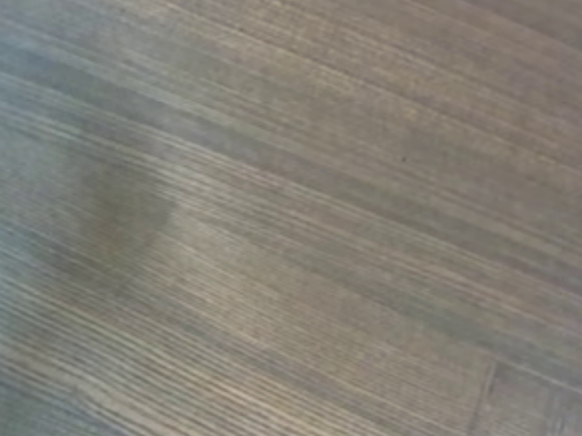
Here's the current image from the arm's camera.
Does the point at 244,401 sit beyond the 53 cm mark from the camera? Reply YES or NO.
NO
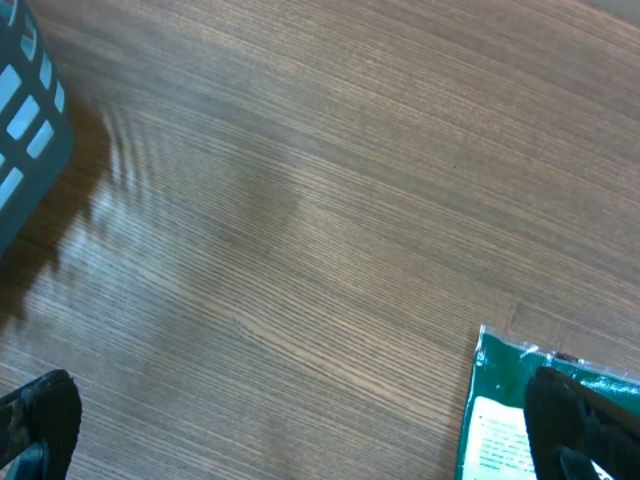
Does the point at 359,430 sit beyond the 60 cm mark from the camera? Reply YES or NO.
NO
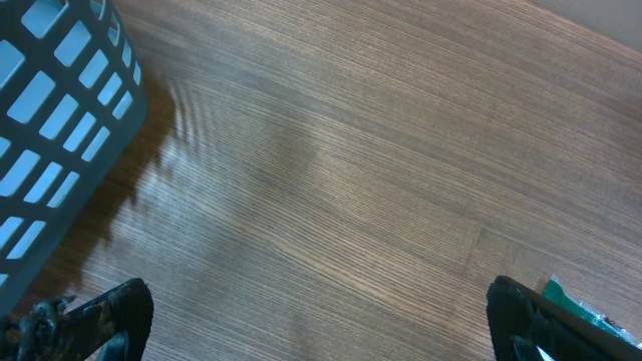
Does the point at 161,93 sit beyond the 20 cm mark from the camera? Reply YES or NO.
YES
